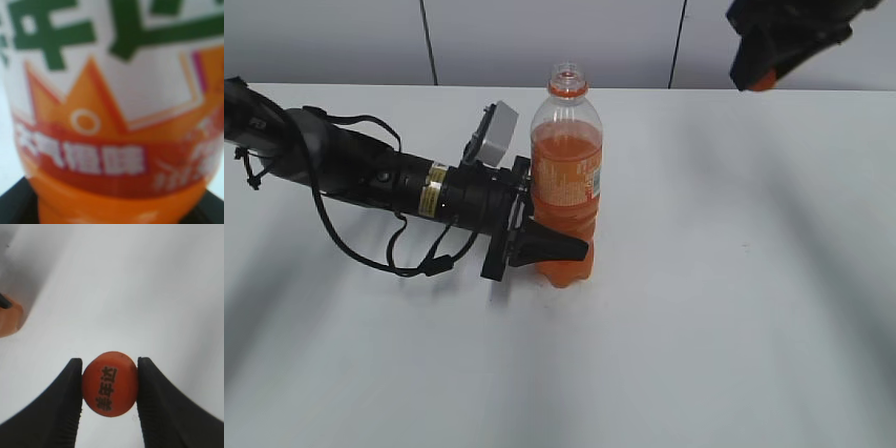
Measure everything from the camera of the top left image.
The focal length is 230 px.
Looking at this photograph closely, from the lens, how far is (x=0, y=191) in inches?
5.98

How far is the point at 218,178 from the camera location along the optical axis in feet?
0.582

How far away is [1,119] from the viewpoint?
8.17 inches

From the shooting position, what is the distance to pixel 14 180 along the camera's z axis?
15.9 cm

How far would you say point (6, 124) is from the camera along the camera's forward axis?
203 mm

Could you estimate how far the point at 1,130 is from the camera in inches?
7.74
